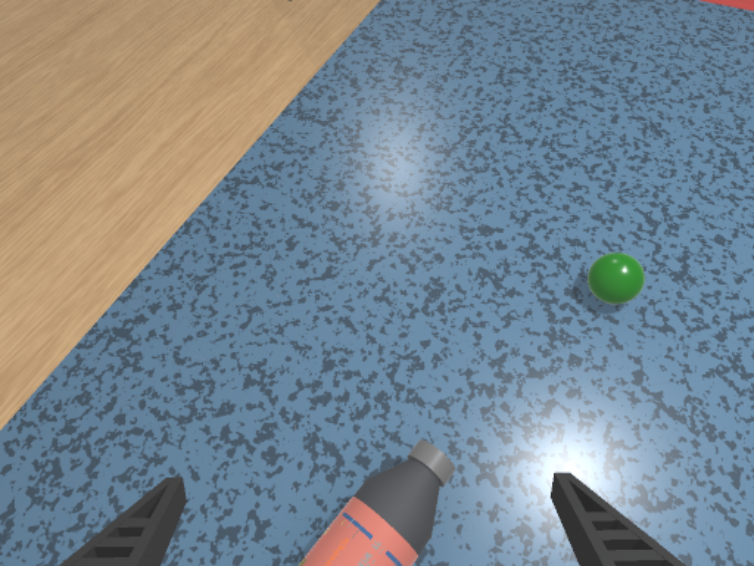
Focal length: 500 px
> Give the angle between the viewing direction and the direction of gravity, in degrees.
33
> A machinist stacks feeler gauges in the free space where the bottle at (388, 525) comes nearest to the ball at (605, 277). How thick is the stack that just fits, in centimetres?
19.0
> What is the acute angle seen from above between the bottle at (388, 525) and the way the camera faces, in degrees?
41
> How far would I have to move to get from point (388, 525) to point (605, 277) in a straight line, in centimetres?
25.3
